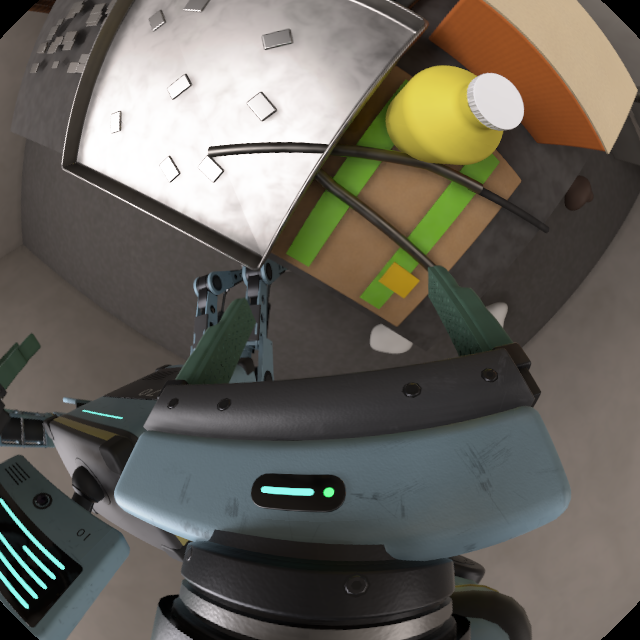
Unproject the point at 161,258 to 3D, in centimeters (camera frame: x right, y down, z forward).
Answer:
(-100.0, -38.8, 137.6)

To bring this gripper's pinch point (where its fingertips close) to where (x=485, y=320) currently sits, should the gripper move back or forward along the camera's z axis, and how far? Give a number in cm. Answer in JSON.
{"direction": "back", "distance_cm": 6.5}

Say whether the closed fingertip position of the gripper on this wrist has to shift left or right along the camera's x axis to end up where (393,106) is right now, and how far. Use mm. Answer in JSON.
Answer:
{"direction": "right", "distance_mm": 110}

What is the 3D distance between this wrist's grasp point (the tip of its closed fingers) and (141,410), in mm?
408

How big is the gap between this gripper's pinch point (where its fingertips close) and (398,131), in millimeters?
354

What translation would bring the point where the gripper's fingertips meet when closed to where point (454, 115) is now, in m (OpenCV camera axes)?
(0.149, -0.226, 0.053)

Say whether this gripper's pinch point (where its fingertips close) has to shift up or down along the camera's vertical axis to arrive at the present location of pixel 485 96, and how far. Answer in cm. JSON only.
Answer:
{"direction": "up", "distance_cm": 20.8}

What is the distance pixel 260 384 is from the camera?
70 millimetres

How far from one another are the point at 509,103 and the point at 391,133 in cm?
25.8

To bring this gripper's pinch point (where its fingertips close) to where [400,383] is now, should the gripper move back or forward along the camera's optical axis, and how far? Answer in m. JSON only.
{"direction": "back", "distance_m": 0.092}

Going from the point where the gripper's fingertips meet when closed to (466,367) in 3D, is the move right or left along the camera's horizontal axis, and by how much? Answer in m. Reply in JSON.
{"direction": "right", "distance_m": 0.028}

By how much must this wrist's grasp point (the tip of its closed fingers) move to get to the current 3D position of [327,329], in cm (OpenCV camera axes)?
(3.7, 7.3, 143.6)

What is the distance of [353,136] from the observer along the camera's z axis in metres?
0.406

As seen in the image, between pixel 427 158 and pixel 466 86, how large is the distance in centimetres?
16.5

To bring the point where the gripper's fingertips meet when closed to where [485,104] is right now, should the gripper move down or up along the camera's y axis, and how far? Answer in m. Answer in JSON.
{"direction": "up", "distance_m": 0.200}

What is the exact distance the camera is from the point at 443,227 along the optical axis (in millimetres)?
485

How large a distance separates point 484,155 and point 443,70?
0.437ft

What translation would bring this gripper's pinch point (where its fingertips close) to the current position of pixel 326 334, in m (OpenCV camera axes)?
(0.031, 0.106, 1.459)

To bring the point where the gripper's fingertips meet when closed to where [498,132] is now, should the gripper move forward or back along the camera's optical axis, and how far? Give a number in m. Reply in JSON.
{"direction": "forward", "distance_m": 0.065}

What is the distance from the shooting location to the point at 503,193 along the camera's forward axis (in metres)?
0.423
